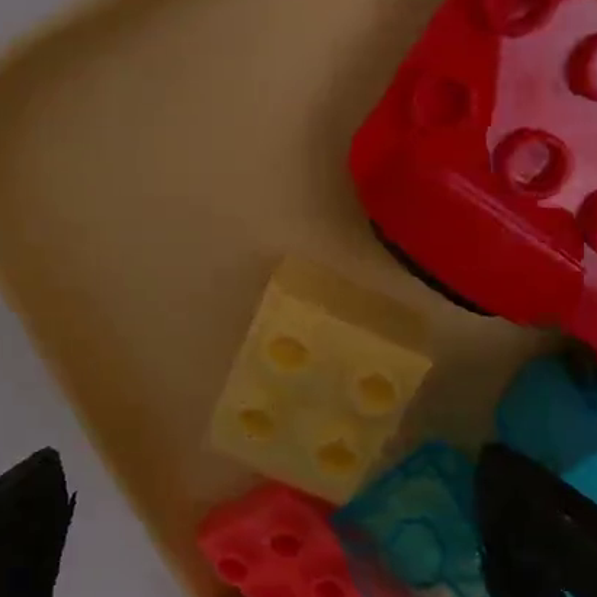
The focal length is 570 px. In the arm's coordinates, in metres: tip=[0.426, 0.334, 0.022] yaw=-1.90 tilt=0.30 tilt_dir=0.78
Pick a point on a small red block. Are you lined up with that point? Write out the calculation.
Small red block: pixel (279, 549)
Spot straight below the gripper: (299, 415)
Error right in the image ≈ -0.007 m
Error up in the image ≈ -0.041 m
Image right, in the arm's axes = (cos(yaw), sin(yaw)) = (cos(-1.90), sin(-1.90)) = (-0.323, -0.946)
Image up, in the arm's axes = (-sin(yaw), cos(yaw)) = (0.946, -0.323)
Move = error right * image right + error up * image up = -0.007 * (-0.323, -0.946) + (-0.041) * (0.946, -0.323) = (-0.037, 0.020) m
Target = tip + move = (0.426, 0.334) + (-0.037, 0.020) = (0.389, 0.354) m
Length of the move = sqrt((-0.037)^2 + 0.020^2) = 0.042 m
Lined up (within 0.02 m)? 0.042 >= 0.02, so no
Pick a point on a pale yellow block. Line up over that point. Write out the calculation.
Pale yellow block: pixel (308, 382)
Spot straight below the gripper: (299, 415)
Error right in the image ≈ 0.002 m
Error up in the image ≈ 0.008 m
Image right, in the arm's axes = (cos(yaw), sin(yaw)) = (cos(-1.90), sin(-1.90)) = (-0.323, -0.946)
Image up, in the arm's axes = (-sin(yaw), cos(yaw)) = (0.946, -0.323)
Move = error right * image right + error up * image up = 0.002 * (-0.323, -0.946) + 0.008 * (0.946, -0.323) = (0.007, -0.004) m
Target = tip + move = (0.426, 0.334) + (0.007, -0.004) = (0.433, 0.330) m
Length of the move = sqrt(0.007^2 + (-0.004)^2) = 0.008 m
Lined up to begin with (within 0.02 m)? 0.008 < 0.02, so yes
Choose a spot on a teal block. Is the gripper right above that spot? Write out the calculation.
Teal block: pixel (417, 526)
Spot straight below the gripper: (299, 415)
Error right in the image ≈ 0.025 m
Error up in the image ≈ -0.029 m
Image right, in the arm's axes = (cos(yaw), sin(yaw)) = (cos(-1.90), sin(-1.90)) = (-0.323, -0.946)
Image up, in the arm's axes = (-sin(yaw), cos(yaw)) = (0.946, -0.323)
Move = error right * image right + error up * image up = 0.025 * (-0.323, -0.946) + (-0.029) * (0.946, -0.323) = (-0.036, -0.014) m
Target = tip + move = (0.426, 0.334) + (-0.036, -0.014) = (0.390, 0.320) m
Length of the move = sqrt((-0.036)^2 + (-0.014)^2) = 0.039 m
Lined up (within 0.02 m)? 0.039 >= 0.02, so no
